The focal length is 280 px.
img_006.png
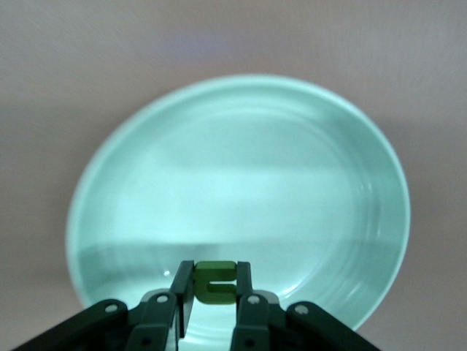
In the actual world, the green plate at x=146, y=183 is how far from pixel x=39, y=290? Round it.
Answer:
4 in.
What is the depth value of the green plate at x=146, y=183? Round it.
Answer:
6 in.
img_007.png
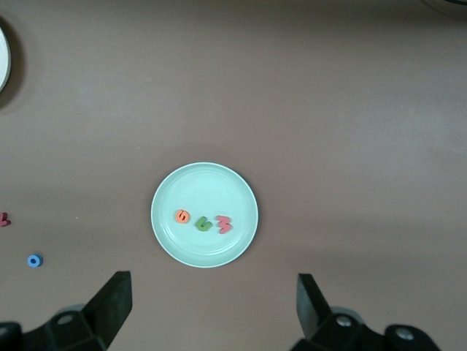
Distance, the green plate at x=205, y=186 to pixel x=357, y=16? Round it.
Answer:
16 in.
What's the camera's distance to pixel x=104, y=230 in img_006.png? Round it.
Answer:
6 in.
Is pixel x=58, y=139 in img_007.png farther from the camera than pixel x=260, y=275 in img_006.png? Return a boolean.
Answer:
True
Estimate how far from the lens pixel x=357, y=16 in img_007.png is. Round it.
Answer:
20 in.
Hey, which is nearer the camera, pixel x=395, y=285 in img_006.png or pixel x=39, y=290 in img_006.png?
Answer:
Pixel x=39, y=290 in img_006.png.
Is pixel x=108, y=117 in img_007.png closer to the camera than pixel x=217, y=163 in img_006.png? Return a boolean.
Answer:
False
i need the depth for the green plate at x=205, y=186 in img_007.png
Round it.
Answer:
21 in.
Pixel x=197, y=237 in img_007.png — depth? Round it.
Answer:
21 in.
